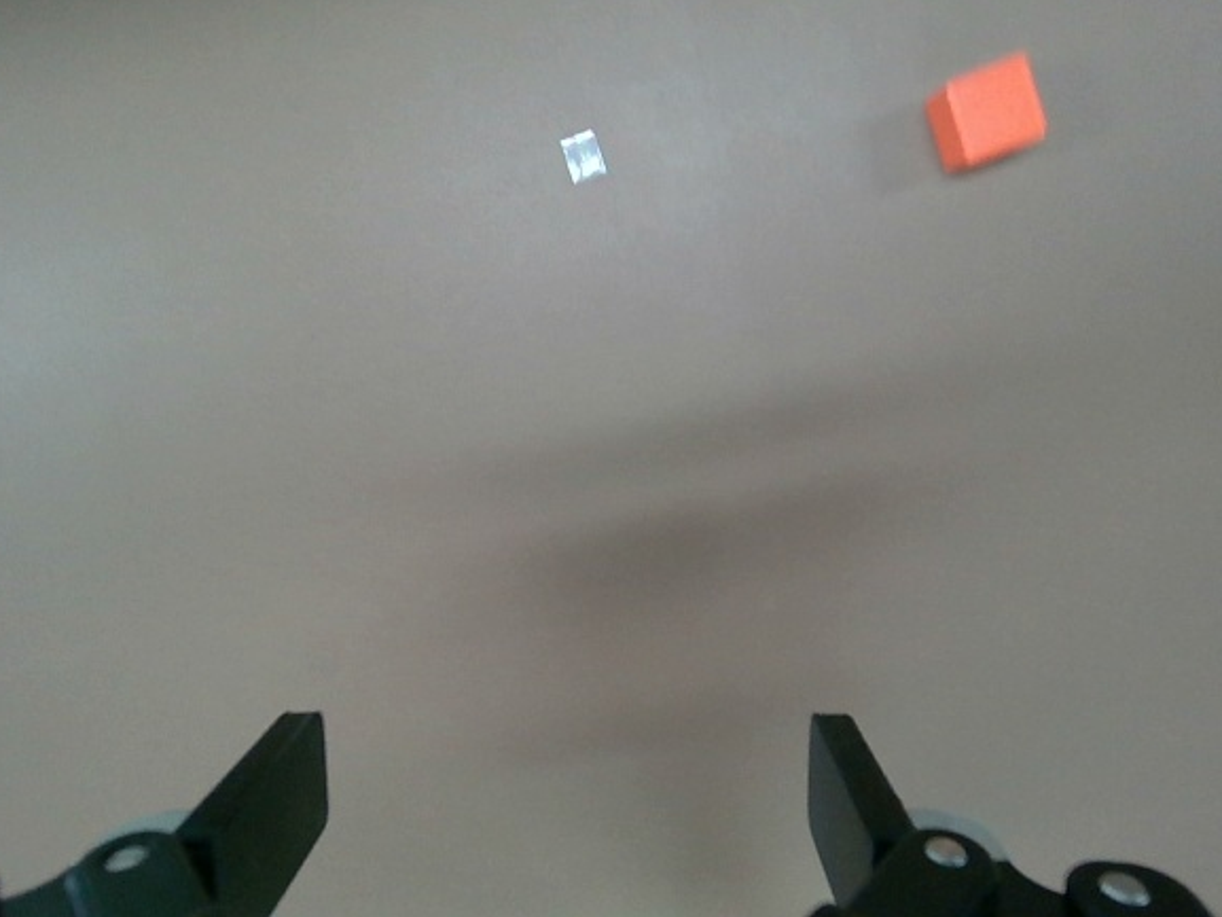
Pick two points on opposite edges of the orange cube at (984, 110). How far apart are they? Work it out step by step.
True size ≈ 5.2 cm
Opposite edges: (971, 73), (1001, 155)
Size in pixels = √((1001 - 971)² + (155 - 73)²) = 87 px
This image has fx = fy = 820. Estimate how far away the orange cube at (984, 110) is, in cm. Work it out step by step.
Depth = focal length · true size / size in pixels = 820 · 5.2 / 87 = 49.0 cm
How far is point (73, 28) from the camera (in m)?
0.56
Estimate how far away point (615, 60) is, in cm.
54.4
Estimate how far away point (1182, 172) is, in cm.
53.1
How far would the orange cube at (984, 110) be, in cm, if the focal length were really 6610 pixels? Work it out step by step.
Depth = focal length · true size / size in pixels = 6610 · 5.2 / 87 = 395.1 cm
